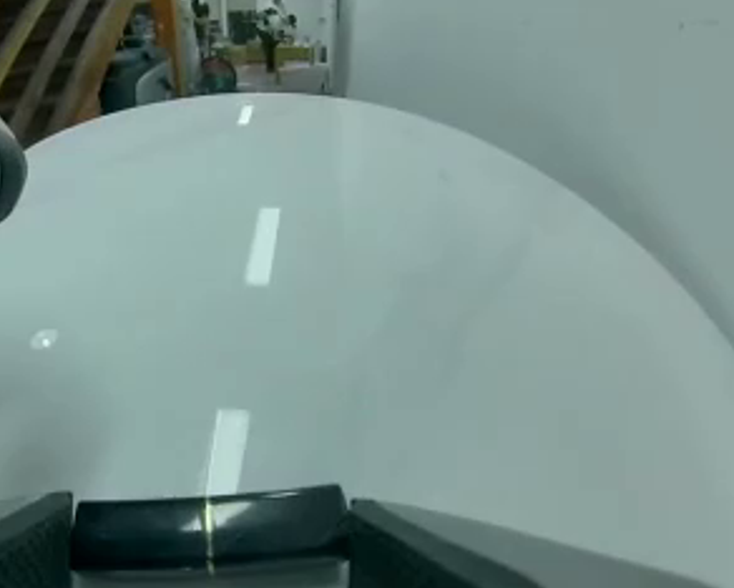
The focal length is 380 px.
(1) Estimate the camera's range to the black makeup tube near <207, 528>. Give it in cm. Number only.
Solution: 8.0
(2) What's the depth of point <282, 478> in this frame in cm? Number only.
Solution: 12.1
(3) From the viewpoint of this shot, is point <69, 204> under 10 centimeters away? (yes/no)
Solution: No
(4) camera to point <89, 6> distance pls
Give it in cm. Number only.
Solution: 133.8
(5) Along the viewing direction, how far away is point <109, 8> in cm? Number only.
Solution: 140.7
(6) How much distance separates the camera from point <86, 89> in cm? Number only.
Solution: 134.4
